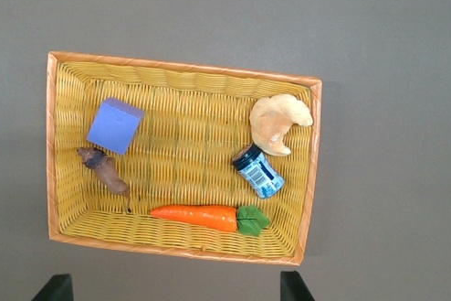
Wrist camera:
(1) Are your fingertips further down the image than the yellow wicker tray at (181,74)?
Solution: yes
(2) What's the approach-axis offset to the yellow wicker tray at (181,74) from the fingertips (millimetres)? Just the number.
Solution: 366
